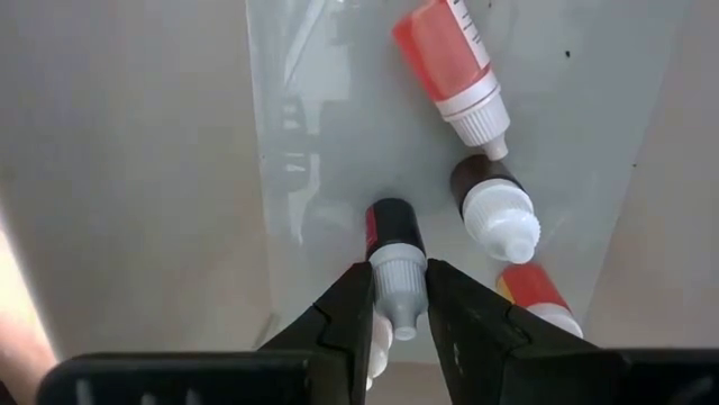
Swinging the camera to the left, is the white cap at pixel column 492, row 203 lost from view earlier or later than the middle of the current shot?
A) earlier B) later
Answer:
A
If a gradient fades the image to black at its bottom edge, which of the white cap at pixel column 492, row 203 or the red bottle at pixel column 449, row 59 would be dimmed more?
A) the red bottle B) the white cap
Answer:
B
